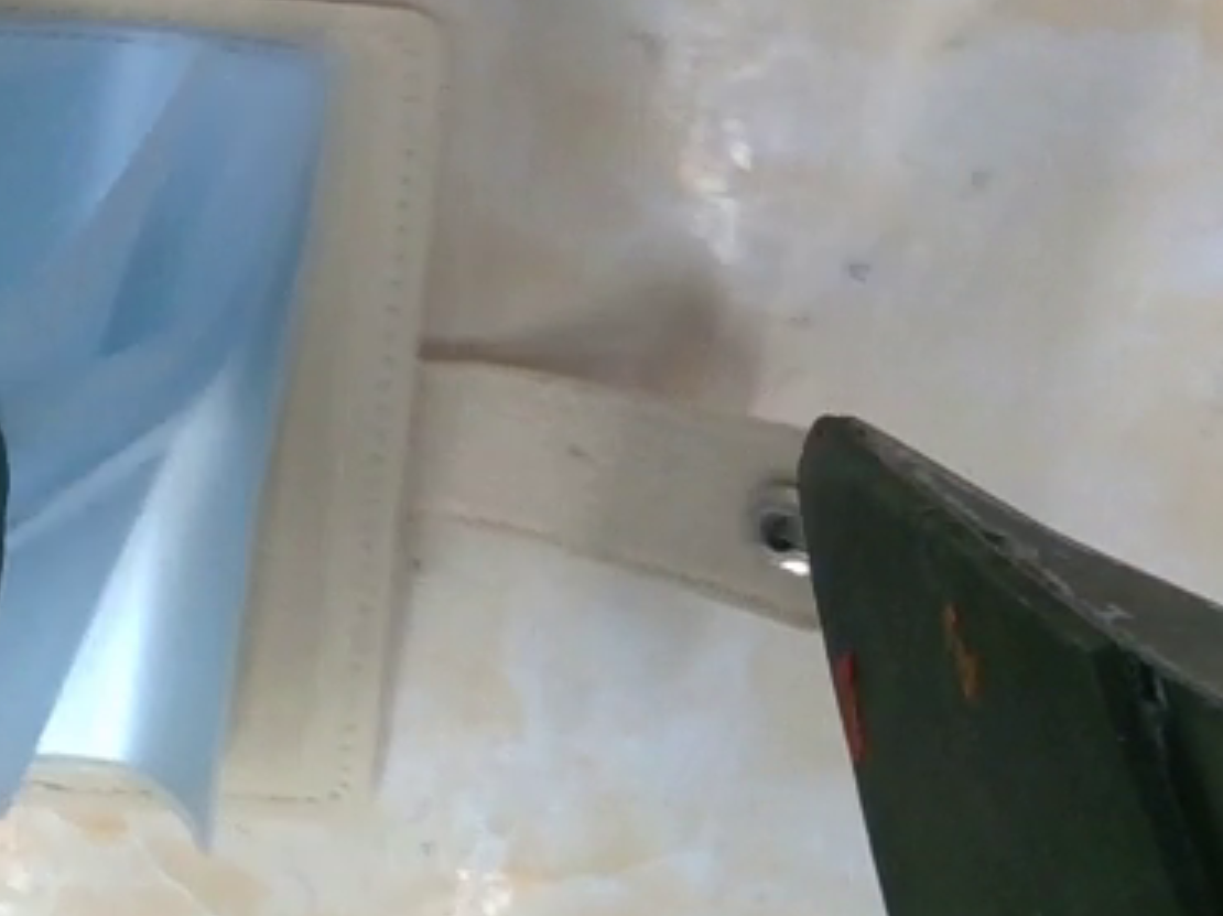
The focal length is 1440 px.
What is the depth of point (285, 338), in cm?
16.8
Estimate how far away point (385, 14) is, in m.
0.159
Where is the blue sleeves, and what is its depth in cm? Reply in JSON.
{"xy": [21, 239], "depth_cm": 15.8}
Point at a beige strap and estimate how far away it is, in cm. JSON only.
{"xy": [583, 451], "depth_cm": 17.5}
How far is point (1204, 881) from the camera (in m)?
0.074
